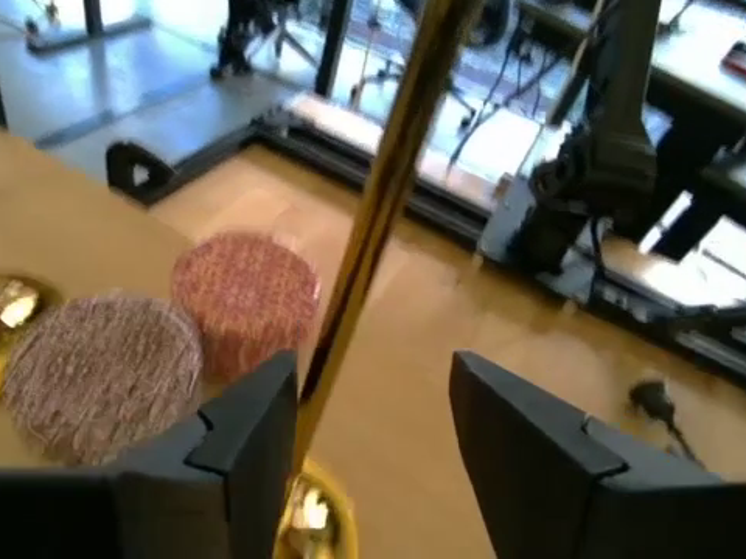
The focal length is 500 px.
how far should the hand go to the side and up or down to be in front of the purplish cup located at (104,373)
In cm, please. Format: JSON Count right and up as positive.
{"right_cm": -8, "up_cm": -3}
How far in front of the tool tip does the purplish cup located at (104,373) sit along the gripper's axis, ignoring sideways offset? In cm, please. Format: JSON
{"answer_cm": 5}
